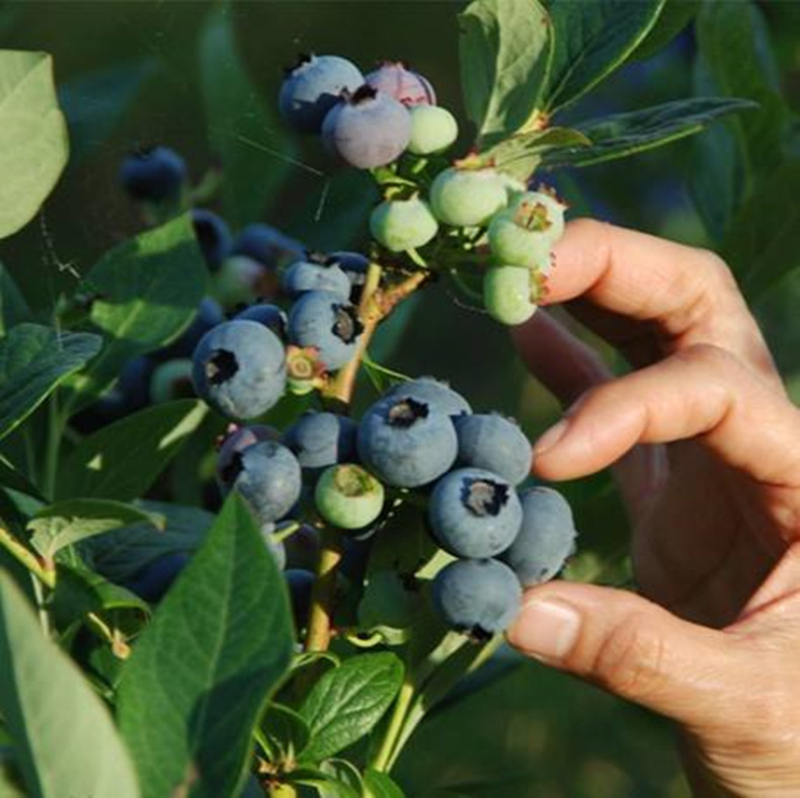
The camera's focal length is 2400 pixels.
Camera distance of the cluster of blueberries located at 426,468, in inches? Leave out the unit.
15.4
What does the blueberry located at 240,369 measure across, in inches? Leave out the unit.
0.6
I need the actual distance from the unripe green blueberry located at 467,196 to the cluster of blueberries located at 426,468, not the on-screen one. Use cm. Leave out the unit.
4.5
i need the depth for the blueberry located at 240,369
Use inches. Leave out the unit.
15.6
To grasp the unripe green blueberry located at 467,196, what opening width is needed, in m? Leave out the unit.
0.012
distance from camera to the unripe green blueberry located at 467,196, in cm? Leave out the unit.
39.4
